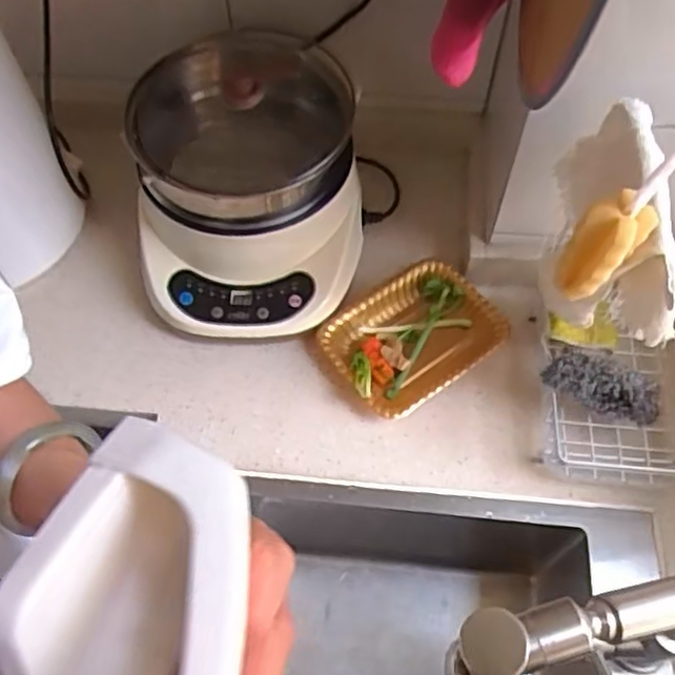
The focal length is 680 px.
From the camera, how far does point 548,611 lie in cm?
31.9

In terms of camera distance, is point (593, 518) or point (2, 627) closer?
point (2, 627)

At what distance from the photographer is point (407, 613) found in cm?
81.5

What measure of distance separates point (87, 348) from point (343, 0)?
1.814ft

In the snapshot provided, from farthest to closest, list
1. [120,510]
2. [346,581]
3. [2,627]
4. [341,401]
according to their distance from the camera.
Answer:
[346,581]
[341,401]
[120,510]
[2,627]

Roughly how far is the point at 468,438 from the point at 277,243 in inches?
11.63

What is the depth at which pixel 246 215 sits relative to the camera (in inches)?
28.07

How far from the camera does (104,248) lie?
878 mm

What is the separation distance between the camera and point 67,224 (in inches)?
32.97

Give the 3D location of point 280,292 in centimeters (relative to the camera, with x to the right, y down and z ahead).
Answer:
(-6.4, -5.0, 75.5)

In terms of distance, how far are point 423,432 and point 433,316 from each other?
138 millimetres

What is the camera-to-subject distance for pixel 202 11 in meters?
1.02

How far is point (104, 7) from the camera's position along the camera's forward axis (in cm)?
109.5

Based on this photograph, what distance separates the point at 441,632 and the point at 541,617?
526 mm

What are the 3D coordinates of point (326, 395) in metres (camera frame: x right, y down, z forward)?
(-0.012, 0.064, 0.749)

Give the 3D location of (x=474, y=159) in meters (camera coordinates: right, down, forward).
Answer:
(0.183, -0.237, 0.902)

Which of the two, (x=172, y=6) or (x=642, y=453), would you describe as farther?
(x=172, y=6)

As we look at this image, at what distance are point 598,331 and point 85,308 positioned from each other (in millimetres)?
604

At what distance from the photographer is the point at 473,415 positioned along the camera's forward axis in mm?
733

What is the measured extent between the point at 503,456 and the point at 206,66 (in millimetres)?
550

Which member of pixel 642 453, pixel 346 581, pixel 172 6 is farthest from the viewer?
pixel 172 6

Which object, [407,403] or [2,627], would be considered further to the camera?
[407,403]

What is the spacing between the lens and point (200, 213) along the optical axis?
0.71m
